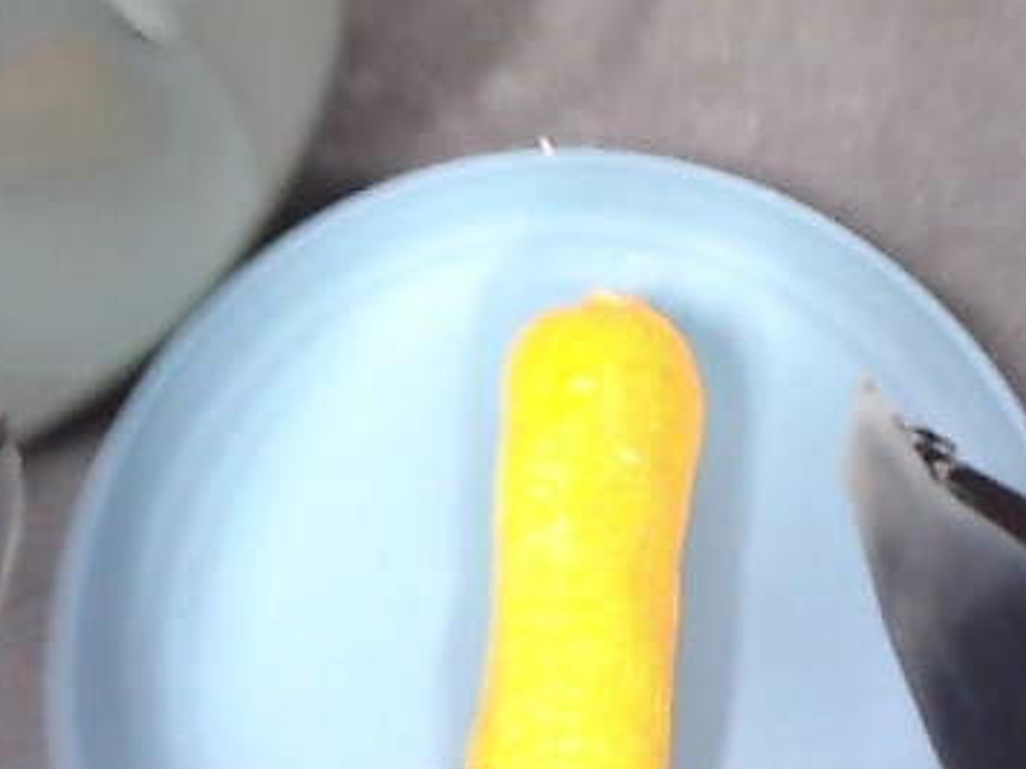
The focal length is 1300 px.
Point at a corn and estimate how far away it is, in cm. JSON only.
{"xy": [591, 565], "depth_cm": 24.1}
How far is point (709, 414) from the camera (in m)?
0.282
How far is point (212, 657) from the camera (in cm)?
27.7
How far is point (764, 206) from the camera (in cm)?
28.3
